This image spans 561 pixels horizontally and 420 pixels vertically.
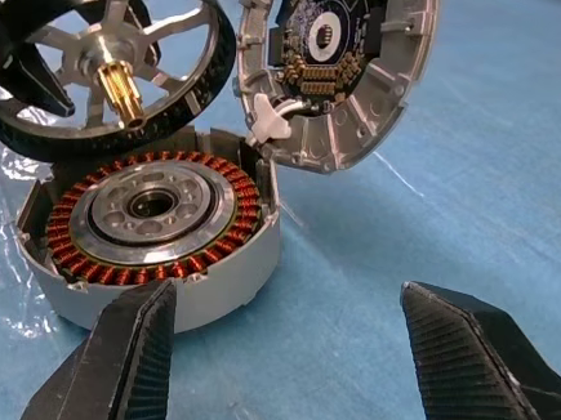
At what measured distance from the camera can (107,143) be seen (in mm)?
187

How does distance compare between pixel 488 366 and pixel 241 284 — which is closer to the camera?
pixel 488 366

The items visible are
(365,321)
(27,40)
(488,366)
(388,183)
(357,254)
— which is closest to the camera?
(488,366)

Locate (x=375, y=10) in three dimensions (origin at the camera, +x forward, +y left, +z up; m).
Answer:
(0.166, -0.029, 0.062)

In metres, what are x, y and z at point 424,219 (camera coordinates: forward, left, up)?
(0.227, -0.062, -0.004)

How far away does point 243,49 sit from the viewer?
7.99 inches

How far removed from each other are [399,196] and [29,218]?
0.518 ft

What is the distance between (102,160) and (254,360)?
98mm

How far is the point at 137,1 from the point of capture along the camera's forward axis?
157mm

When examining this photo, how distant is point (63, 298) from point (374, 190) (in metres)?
0.147

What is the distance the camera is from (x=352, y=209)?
232mm

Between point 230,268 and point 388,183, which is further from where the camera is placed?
point 388,183

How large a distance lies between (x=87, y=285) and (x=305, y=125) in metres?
0.096

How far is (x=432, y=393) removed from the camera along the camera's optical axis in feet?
0.304

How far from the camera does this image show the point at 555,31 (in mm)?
391

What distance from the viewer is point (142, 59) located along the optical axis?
16.6 centimetres

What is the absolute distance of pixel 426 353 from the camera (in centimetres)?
9.6

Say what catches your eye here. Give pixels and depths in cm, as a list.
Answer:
- motor housing (152,244): 17.0 cm
- lid (346,43): 17.9 cm
- spoked rotor (103,56): 15.3 cm
